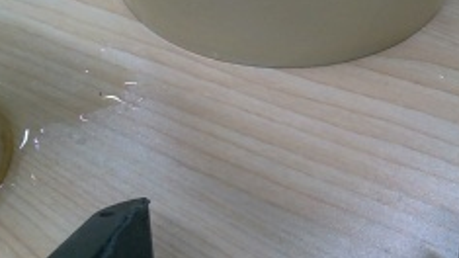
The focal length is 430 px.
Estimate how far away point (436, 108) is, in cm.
13.1
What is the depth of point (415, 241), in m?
0.11
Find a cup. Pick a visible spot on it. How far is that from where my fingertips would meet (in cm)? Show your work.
Where the fingertips would meet: at (304, 216), depth ≈ 11.2 cm
Cup: at (260, 10), depth ≈ 12.1 cm
Ahead = object depth − fingertip depth = 12.1 − 11.2 = 0.9 cm
Right of the fingertips ≈ -1.2 cm
Down from the fingertips ≈ -5.8 cm
Total distance = √(ahead² + right² + down²) = √(0.9² + (-1.2)² + (-5.8)²) = 6.0 cm
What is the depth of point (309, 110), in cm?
13.1
